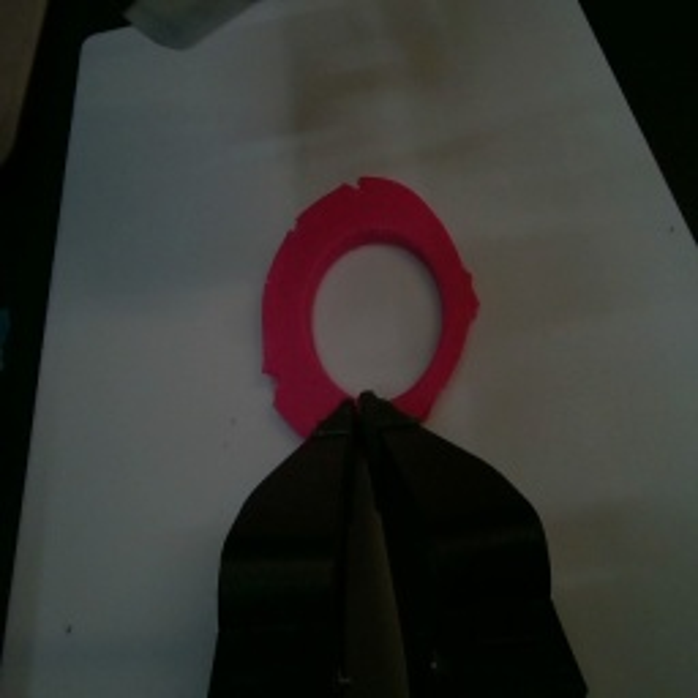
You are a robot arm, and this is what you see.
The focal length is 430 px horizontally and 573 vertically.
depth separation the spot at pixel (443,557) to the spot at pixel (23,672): 68 mm
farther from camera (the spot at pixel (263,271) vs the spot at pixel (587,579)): the spot at pixel (263,271)
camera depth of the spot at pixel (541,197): 183 mm
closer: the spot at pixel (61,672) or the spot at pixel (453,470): the spot at pixel (453,470)
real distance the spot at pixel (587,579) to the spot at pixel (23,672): 186 mm
